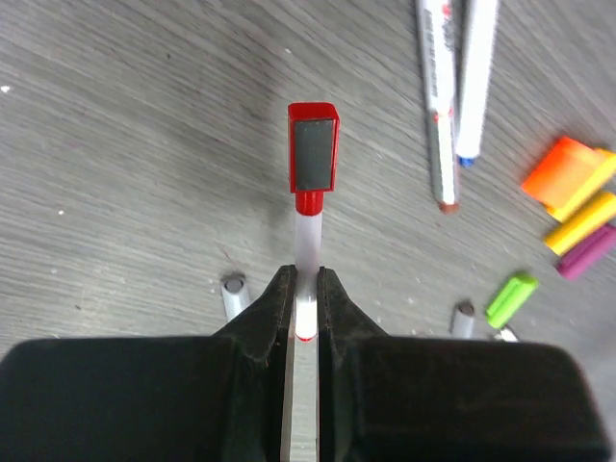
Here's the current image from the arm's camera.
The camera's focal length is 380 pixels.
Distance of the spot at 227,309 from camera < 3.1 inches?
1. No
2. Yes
1
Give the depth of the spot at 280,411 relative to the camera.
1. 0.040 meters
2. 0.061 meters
2
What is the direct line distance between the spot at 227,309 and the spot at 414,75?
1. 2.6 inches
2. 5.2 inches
2
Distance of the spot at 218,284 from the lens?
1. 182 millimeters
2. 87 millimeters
1
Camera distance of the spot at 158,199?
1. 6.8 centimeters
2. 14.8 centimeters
2
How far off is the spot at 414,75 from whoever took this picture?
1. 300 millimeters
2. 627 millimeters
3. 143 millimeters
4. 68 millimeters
3
